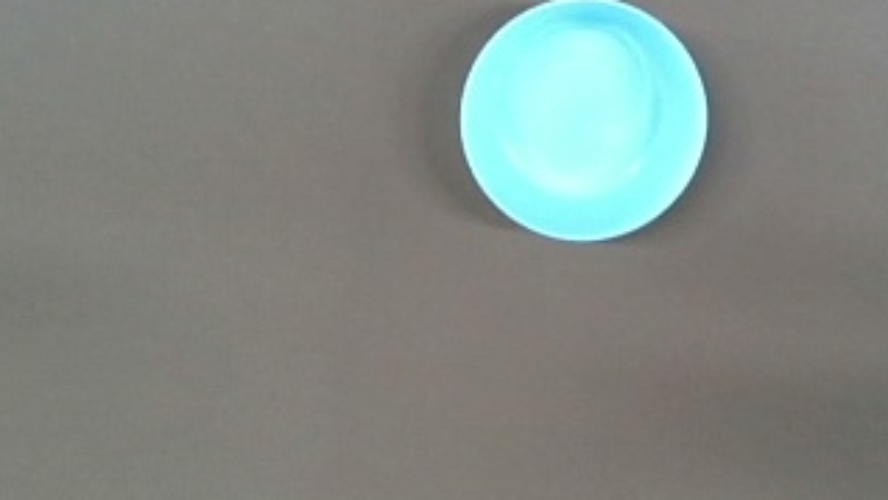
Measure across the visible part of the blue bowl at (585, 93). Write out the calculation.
Real size ~ 12.0 cm
Edge pixels: (462, 120), (705, 120)
Apparent size = 705 - 462 = 243 px
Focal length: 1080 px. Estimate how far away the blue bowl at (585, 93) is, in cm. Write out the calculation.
Distance = focal length * real size / apparent size = 1080 * 12.0 / 243 = 53.3 cm
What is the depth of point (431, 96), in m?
0.564
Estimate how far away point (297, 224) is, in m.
0.574
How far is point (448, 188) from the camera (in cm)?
57.3
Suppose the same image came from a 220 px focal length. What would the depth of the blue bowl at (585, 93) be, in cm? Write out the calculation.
Distance = focal length * real size / apparent size = 220 * 12.0 / 243 = 10.9 cm
